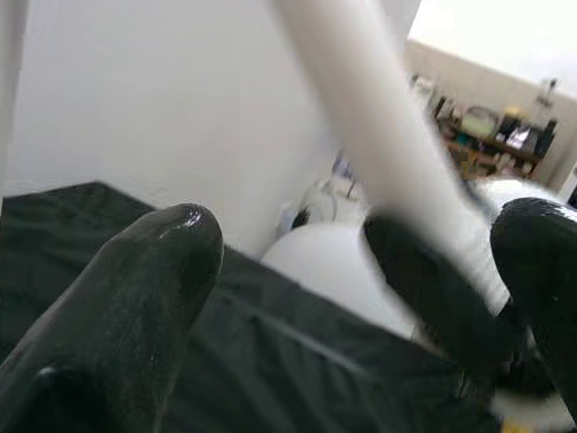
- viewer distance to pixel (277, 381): 17.4 in
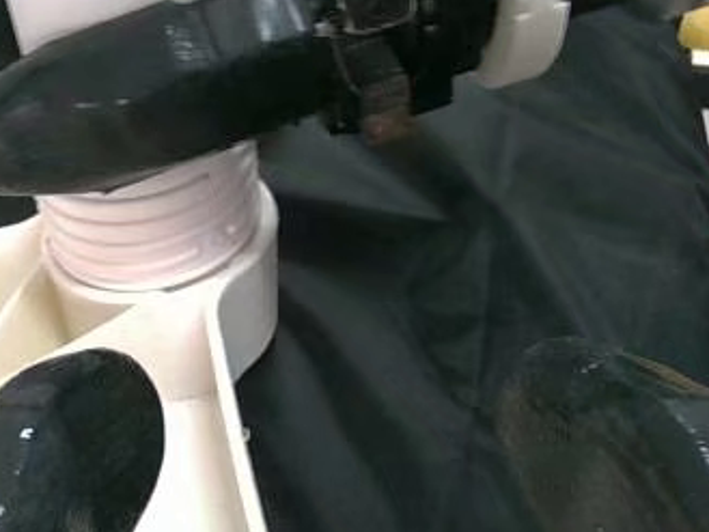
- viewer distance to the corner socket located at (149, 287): 7.1 in
